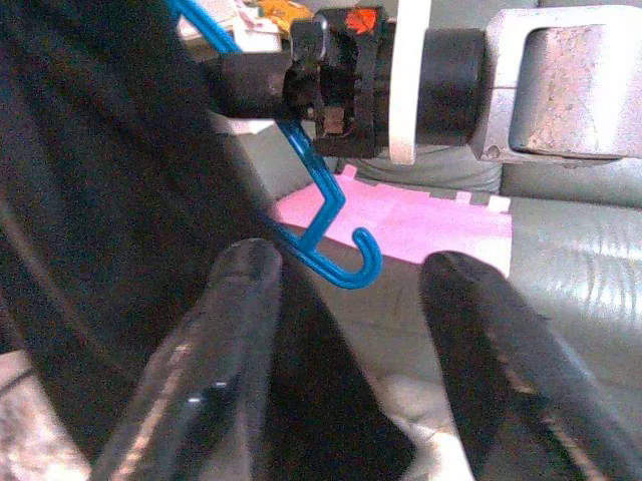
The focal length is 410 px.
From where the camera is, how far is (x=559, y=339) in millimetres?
64

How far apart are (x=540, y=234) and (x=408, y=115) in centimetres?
81.1

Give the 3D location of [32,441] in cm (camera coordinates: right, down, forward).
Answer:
(-63.9, 44.3, 89.2)

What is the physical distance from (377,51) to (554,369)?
0.467 feet

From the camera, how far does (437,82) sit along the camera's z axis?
161 millimetres

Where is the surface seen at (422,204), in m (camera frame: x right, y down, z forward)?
(0.241, -0.085, 0.987)

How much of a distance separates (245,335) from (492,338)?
0.039 m

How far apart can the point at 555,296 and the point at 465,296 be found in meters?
0.781

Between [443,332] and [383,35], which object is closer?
[443,332]

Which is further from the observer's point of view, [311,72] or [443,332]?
[311,72]

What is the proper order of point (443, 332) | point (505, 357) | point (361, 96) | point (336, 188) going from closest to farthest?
point (505, 357)
point (443, 332)
point (361, 96)
point (336, 188)

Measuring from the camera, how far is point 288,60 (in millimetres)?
184

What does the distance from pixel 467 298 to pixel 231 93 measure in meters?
0.161

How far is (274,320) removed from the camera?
8.2 cm

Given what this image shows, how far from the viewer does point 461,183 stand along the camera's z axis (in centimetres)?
107.8

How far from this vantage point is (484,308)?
6.9 cm

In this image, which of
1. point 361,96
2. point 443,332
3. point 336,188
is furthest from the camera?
point 336,188

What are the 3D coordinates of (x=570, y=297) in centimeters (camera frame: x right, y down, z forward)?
(44.9, 10.4, 73.4)

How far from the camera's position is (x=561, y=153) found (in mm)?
144

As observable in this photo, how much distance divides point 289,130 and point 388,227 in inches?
27.78

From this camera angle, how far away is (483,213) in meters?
0.928

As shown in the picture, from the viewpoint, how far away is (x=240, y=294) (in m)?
0.072
